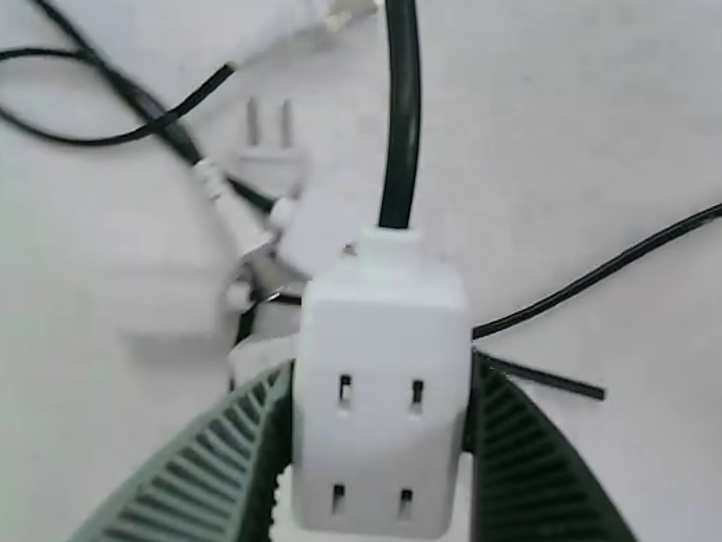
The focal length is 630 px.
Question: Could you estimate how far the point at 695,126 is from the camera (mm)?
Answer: I'd estimate 198mm.

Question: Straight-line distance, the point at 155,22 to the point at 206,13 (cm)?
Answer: My estimate is 1.7cm.

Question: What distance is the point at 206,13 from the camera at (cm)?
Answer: 20.0cm.

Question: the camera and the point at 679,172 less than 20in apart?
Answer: Yes.

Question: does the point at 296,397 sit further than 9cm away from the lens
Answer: Yes.

